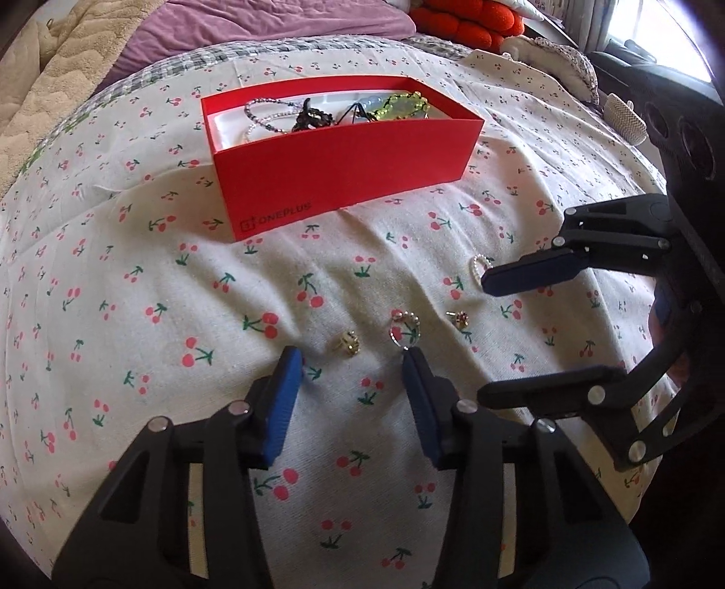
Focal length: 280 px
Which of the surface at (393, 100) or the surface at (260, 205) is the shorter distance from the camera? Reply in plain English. Measured from the camera, the closer of the surface at (393, 100) and the surface at (260, 205) is the surface at (260, 205).
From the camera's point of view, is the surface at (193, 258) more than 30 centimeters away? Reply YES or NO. NO
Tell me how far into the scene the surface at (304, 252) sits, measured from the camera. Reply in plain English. From the lens, the surface at (304, 252) is about 14.2 centimeters away.
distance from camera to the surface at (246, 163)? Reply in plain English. The range from the camera to the surface at (246, 163) is 11.1 centimeters.
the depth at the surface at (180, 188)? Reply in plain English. By my estimate, the surface at (180, 188) is 16.0 centimeters from the camera.
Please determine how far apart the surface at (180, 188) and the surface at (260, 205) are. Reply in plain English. The Euclidean distance from the surface at (180, 188) to the surface at (260, 205) measures 8.1 centimeters.
